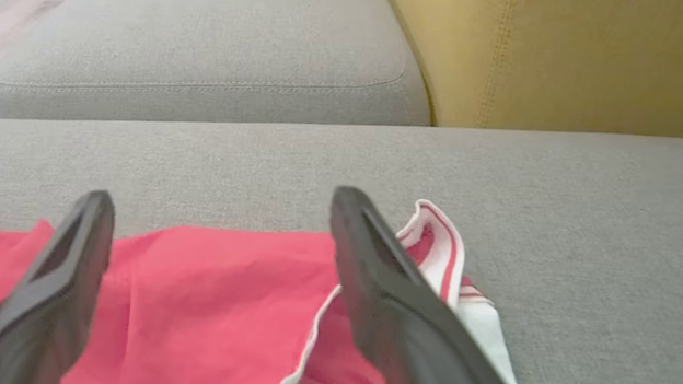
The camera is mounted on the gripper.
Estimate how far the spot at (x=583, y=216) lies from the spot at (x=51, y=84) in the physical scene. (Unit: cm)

55.0 cm

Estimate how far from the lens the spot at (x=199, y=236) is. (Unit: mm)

281 mm

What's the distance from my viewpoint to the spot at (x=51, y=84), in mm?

583 mm

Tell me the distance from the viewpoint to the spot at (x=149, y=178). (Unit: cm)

35.9 cm

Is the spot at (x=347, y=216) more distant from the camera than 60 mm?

yes

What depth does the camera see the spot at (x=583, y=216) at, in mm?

366 mm

